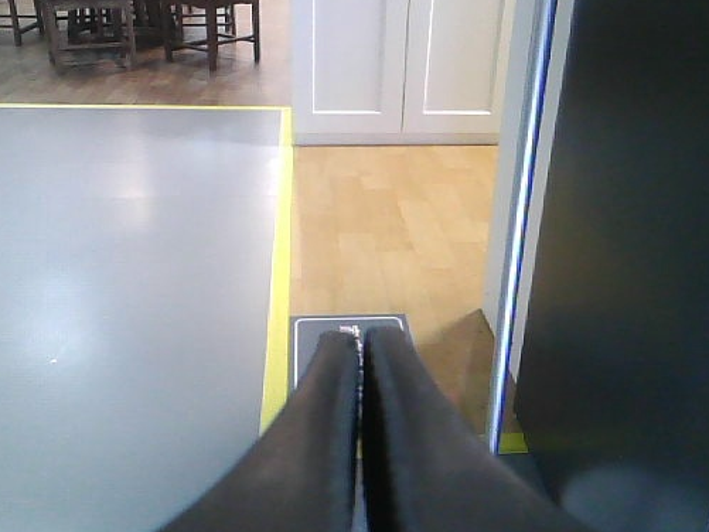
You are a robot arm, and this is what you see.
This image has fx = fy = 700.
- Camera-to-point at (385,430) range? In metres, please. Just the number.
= 0.09
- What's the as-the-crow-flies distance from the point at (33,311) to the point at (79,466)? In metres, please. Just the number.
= 0.62
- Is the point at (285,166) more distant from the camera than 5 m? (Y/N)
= N
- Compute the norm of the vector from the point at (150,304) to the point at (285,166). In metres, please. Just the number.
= 1.03
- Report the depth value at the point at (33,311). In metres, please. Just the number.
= 1.87
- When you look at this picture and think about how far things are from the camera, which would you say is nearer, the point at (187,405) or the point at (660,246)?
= point at (660,246)
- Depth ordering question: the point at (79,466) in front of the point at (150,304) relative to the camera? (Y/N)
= Y
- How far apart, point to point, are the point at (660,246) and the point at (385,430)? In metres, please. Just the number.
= 0.84
